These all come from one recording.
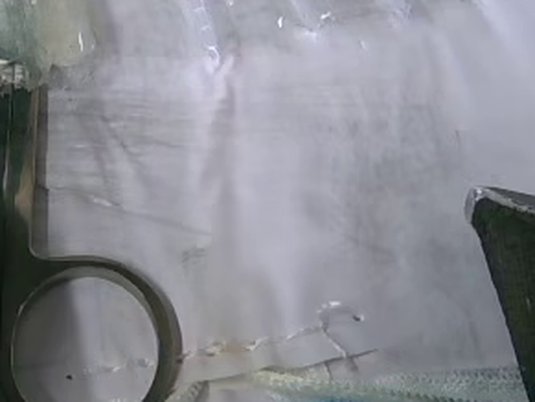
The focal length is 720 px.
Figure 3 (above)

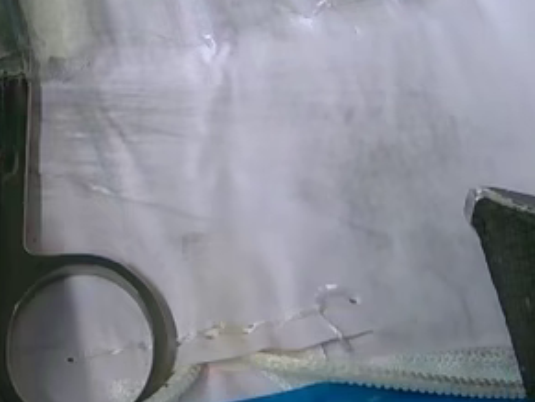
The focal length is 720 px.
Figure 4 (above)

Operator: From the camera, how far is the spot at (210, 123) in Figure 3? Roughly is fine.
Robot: about 115mm
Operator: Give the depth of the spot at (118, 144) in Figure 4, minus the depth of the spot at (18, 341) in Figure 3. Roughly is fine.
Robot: 20mm
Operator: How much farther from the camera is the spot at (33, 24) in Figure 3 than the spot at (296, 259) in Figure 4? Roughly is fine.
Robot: 21mm
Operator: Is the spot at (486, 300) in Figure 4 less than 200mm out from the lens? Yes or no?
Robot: yes
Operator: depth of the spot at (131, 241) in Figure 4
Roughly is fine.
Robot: about 100mm
